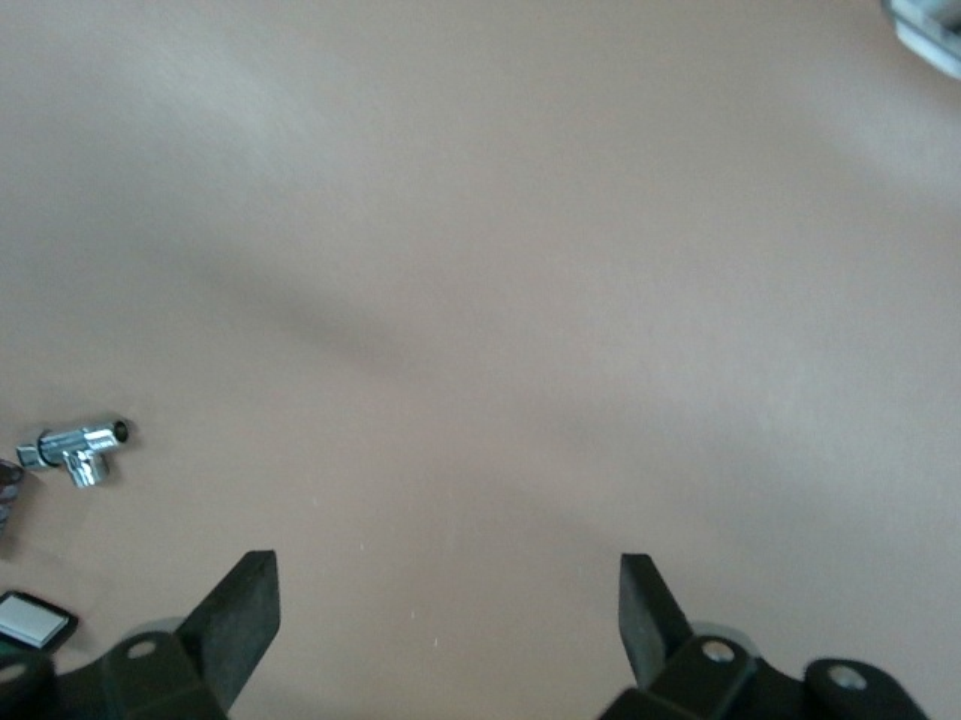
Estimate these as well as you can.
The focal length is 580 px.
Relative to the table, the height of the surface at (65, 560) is 0 mm.
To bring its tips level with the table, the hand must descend 210 mm.
